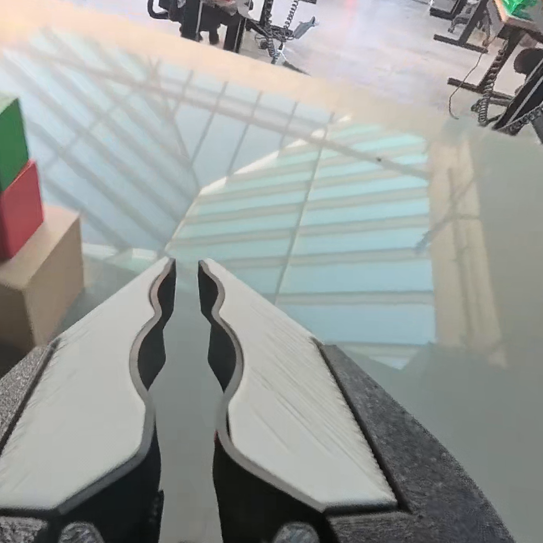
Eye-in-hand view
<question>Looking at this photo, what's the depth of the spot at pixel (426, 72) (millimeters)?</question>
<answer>4147 millimetres</answer>
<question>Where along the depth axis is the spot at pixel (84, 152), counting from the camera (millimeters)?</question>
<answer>303 millimetres</answer>
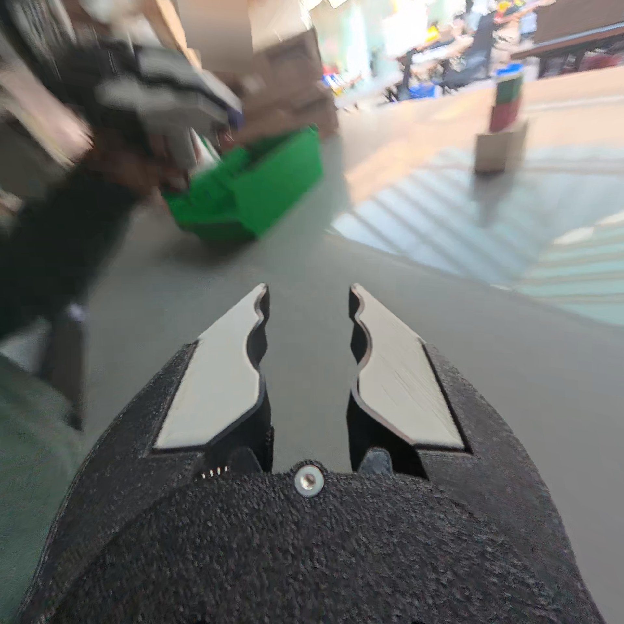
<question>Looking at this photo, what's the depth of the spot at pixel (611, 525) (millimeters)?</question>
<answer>126 millimetres</answer>
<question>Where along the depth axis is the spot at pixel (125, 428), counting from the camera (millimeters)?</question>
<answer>65 millimetres</answer>
